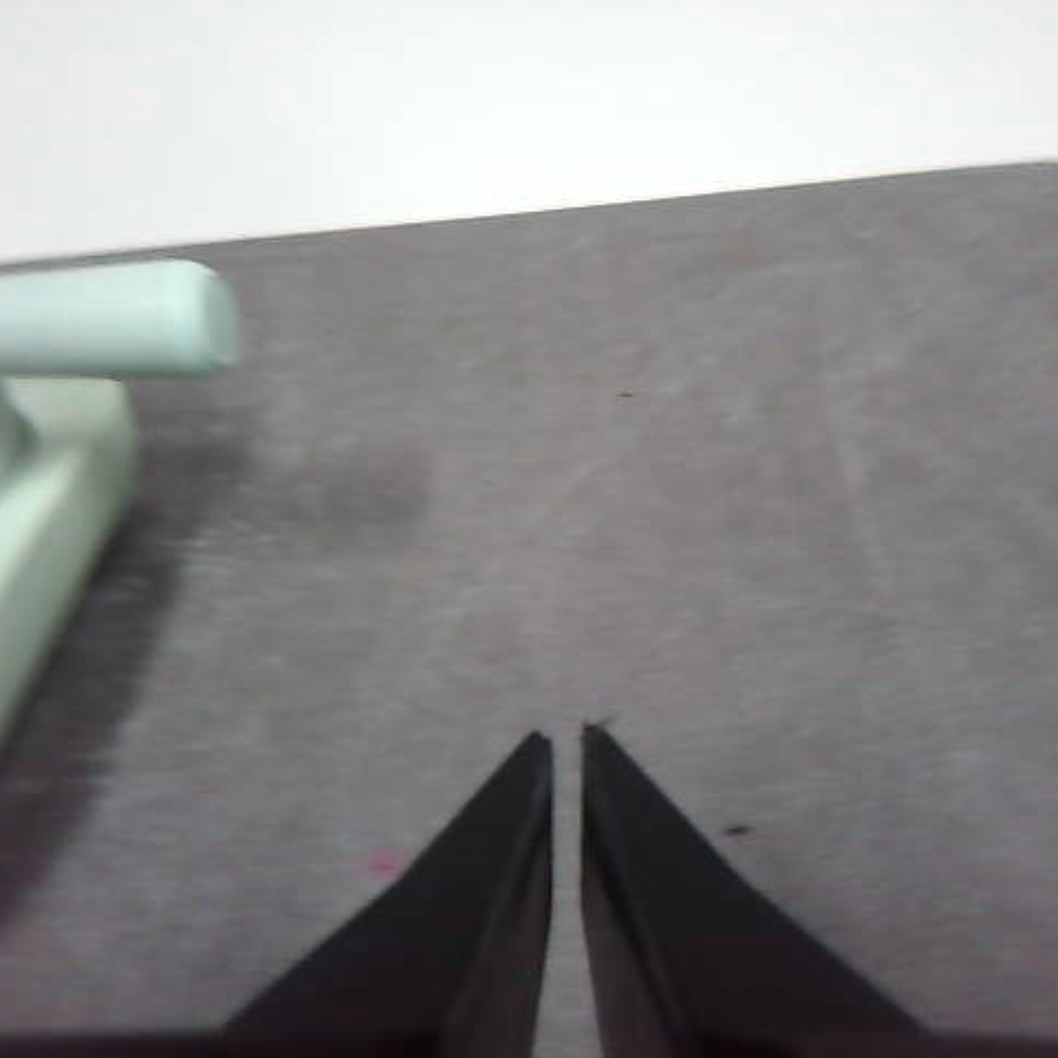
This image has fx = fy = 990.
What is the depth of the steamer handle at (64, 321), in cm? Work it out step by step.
Actual size: about 2.8 cm
Edge pixels: (62, 270), (68, 375)
Size in pixels = sqrt((68 - 62)^2 + (375 - 270)^2) = 105 px
Distance = focal length * actual size / size in pixels = 990 * 2.8 / 105 = 26.4 cm
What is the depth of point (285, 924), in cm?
23.6
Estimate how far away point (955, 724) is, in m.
0.27
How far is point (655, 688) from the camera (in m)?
0.29
